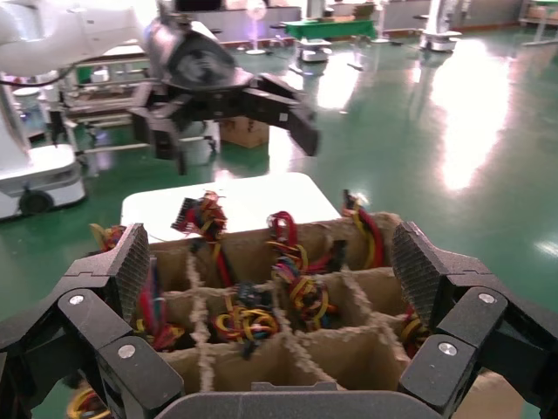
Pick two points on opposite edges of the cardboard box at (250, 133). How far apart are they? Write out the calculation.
True size ≈ 42.7 cm
Edges: (220, 125), (268, 138)
Size in pixels = sqrt((268 - 220)^2 + (138 - 125)^2) = 50 px
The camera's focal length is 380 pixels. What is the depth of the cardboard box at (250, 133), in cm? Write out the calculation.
Depth = focal length * true size / size in pixels = 380 * 42.7 / 50 = 324.5 cm
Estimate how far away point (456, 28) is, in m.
7.343
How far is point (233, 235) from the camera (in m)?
0.517
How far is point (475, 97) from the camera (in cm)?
431.6
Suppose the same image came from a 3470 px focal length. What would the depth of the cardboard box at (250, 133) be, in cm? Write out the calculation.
Depth = focal length * true size / size in pixels = 3470 * 42.7 / 50 = 2963.4 cm
